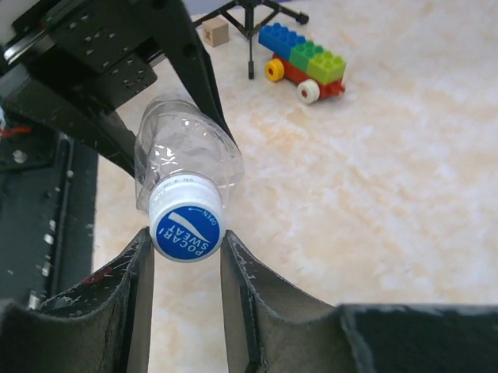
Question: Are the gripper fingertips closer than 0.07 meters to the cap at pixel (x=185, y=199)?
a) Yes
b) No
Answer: a

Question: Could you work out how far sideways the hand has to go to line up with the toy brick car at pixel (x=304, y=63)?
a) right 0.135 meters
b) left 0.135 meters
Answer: a

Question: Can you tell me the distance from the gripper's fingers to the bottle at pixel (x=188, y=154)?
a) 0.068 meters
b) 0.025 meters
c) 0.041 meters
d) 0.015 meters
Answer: c

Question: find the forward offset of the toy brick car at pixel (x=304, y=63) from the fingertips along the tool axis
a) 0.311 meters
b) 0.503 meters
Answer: a

